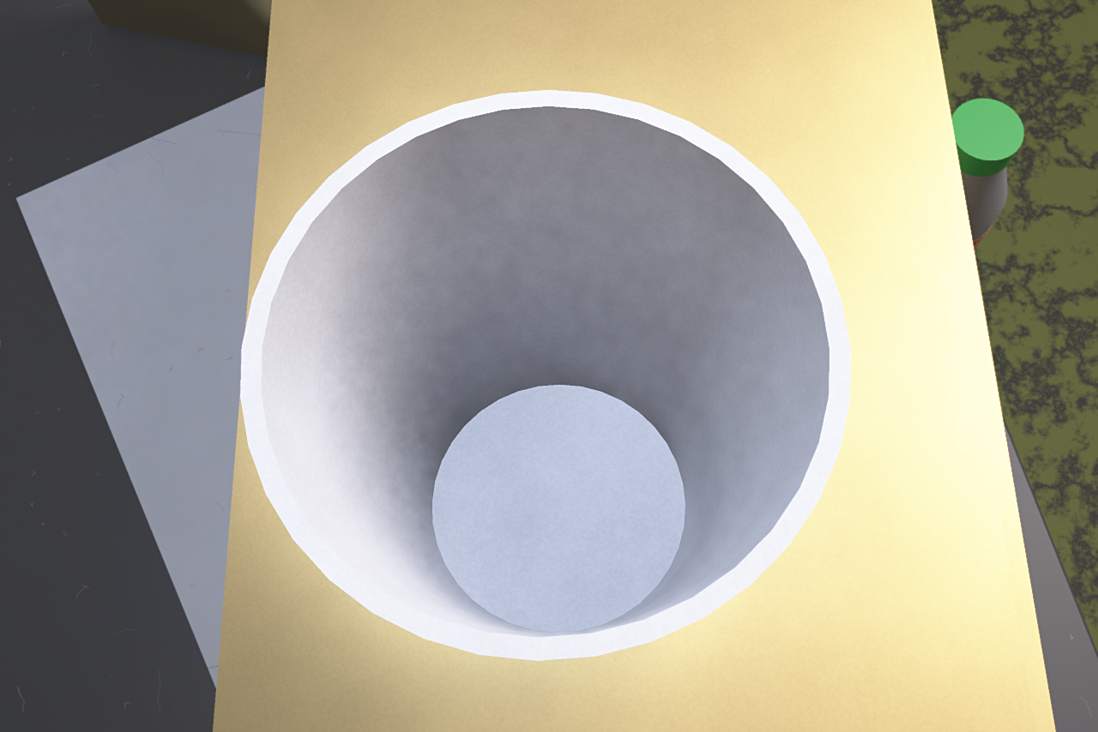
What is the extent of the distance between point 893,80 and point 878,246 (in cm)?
4.8

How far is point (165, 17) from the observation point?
0.666 meters

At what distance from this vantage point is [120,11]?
67.2cm

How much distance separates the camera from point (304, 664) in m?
0.246

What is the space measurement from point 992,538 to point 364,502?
139 millimetres

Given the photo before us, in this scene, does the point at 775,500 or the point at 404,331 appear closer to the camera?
the point at 775,500

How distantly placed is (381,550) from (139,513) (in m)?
0.434

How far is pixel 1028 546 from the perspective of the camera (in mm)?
564

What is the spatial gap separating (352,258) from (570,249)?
4.5cm

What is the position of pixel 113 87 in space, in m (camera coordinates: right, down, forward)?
(-0.258, -0.165, 0.677)

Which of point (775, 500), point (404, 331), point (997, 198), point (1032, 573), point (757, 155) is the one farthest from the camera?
point (1032, 573)

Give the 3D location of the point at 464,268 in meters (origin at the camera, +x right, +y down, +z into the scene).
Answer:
(-0.016, -0.018, 0.214)

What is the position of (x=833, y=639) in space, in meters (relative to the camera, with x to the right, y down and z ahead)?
(0.061, 0.058, 0.244)

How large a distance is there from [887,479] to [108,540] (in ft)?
1.459

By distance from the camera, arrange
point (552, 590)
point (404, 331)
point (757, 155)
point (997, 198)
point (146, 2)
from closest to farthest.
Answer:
point (404, 331)
point (552, 590)
point (757, 155)
point (997, 198)
point (146, 2)

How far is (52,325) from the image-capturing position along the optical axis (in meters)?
0.623

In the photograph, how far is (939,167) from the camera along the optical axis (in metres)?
0.284

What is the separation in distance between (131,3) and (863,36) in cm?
50.1

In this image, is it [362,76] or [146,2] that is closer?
[362,76]

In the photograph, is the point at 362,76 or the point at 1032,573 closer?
the point at 362,76

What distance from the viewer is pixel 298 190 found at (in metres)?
0.287

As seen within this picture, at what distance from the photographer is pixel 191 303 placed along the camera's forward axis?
0.623 metres

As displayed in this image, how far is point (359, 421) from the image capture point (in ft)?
0.682
